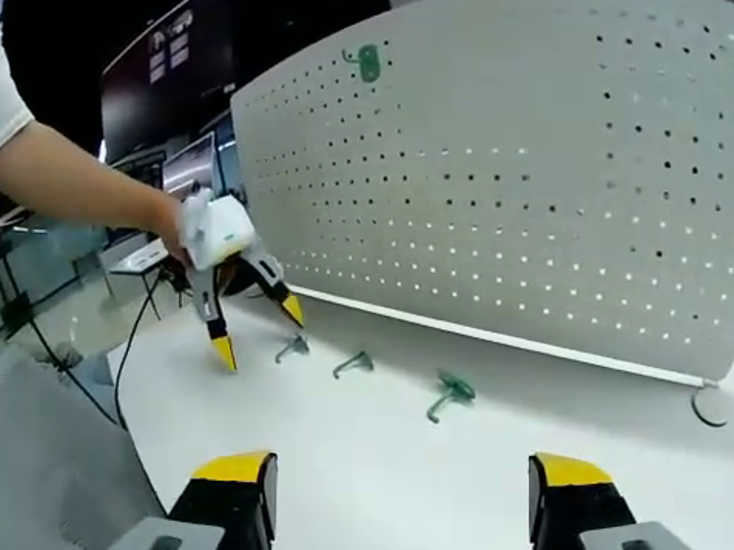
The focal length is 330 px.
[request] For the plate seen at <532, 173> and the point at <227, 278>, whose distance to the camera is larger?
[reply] the point at <227, 278>
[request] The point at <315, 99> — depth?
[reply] 37.1 centimetres
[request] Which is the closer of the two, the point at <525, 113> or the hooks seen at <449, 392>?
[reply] the point at <525, 113>
